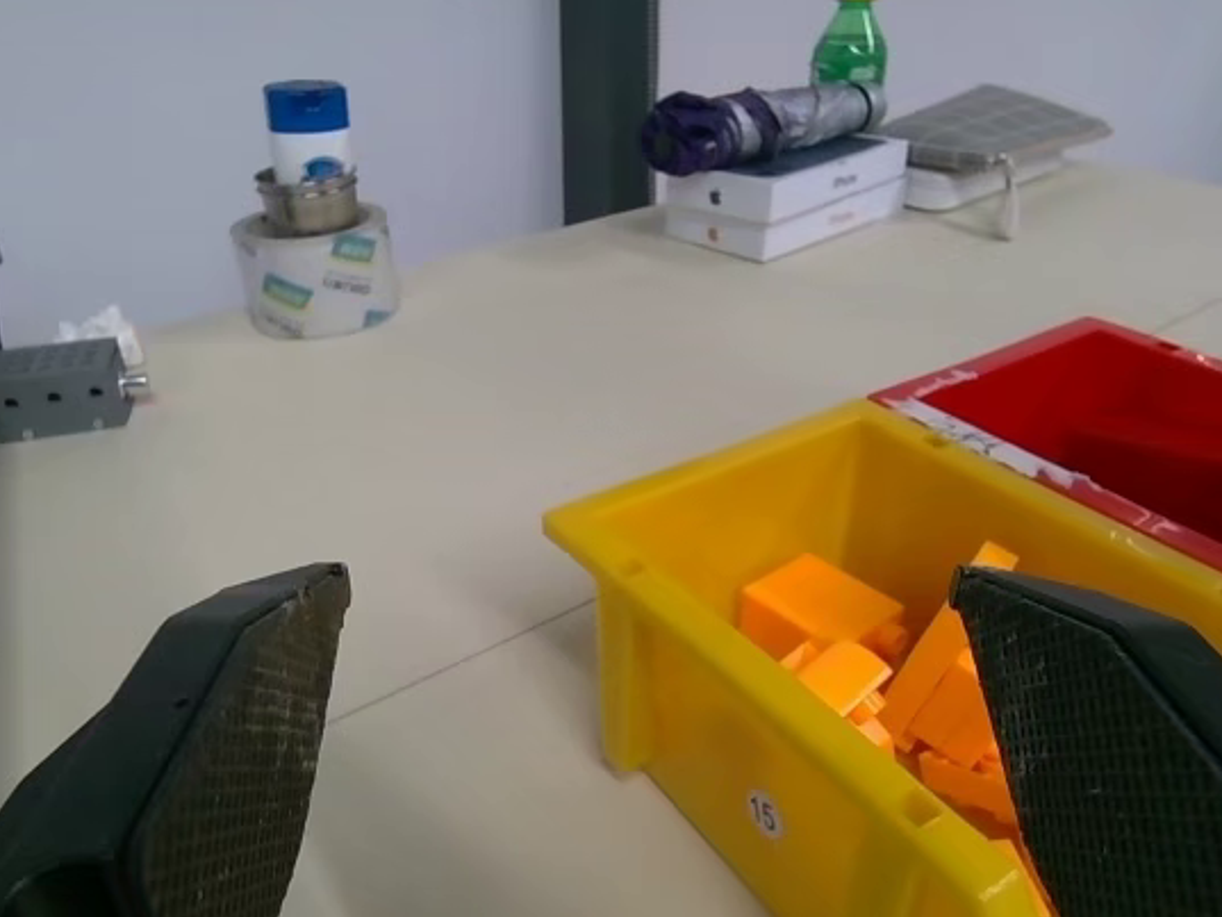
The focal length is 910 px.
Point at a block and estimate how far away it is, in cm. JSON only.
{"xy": [804, 601], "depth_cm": 27.5}
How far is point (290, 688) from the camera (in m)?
0.084
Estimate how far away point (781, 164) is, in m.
0.634
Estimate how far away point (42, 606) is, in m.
0.339
